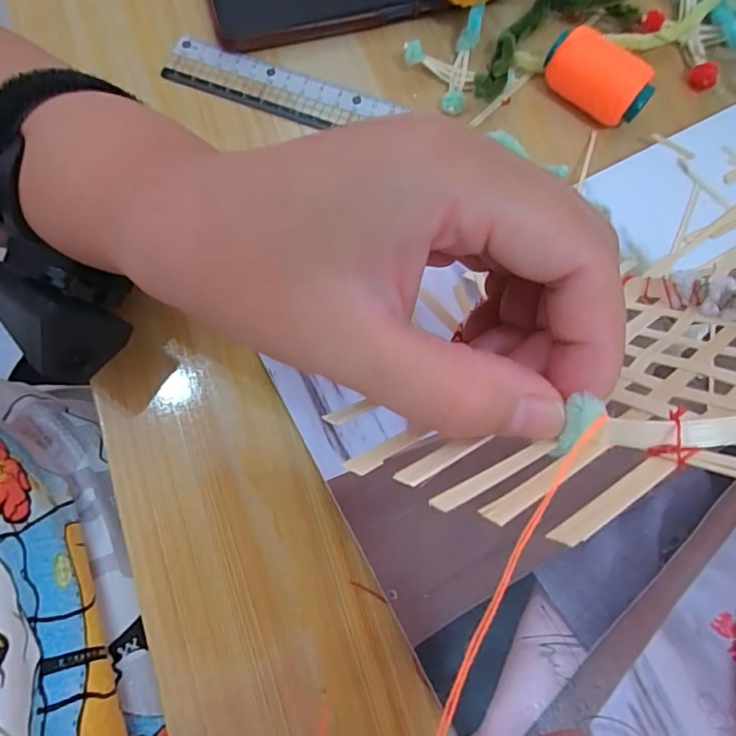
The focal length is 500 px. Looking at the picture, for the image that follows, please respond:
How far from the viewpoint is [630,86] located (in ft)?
0.808

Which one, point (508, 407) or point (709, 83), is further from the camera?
point (709, 83)

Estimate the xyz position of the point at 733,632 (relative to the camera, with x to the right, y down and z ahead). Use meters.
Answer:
(0.147, 0.107, 0.203)

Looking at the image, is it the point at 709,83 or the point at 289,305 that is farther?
the point at 709,83

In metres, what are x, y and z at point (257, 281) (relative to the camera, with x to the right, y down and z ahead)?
(-0.026, -0.020, 0.118)

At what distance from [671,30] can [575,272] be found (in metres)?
0.261

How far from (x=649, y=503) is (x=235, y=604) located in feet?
0.589

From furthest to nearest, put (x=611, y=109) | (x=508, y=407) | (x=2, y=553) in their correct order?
(x=611, y=109), (x=2, y=553), (x=508, y=407)

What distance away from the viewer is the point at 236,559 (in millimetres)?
214

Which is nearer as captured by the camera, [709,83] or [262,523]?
[262,523]

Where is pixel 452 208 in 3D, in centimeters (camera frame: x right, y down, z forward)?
(1.8, -3.3, 10.5)

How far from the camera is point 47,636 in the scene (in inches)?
6.72

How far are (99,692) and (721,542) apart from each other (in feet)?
0.816

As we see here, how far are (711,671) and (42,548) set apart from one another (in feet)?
0.854

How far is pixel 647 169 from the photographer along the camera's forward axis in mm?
256

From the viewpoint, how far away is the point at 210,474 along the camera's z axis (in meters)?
0.222

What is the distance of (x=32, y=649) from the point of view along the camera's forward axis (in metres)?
0.164

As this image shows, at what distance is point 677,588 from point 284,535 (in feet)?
0.539

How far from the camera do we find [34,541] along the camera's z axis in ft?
0.589

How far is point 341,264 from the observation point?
11.4 cm

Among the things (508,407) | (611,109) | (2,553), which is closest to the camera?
(508,407)

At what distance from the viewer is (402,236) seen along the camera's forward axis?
109 mm

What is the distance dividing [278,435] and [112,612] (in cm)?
10.1
